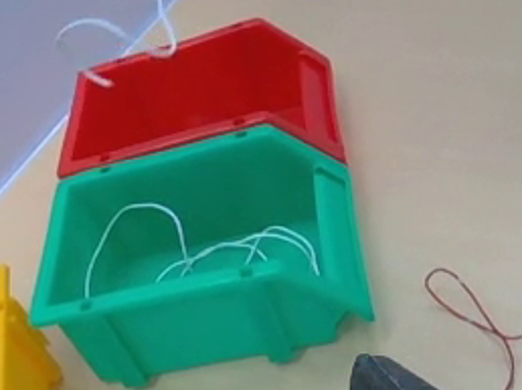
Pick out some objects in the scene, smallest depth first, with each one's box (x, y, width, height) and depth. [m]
- white wire: [83, 202, 237, 97]; 0.517 m
- green plastic bin: [32, 125, 342, 263]; 0.529 m
- red plastic bin: [57, 18, 289, 160]; 0.567 m

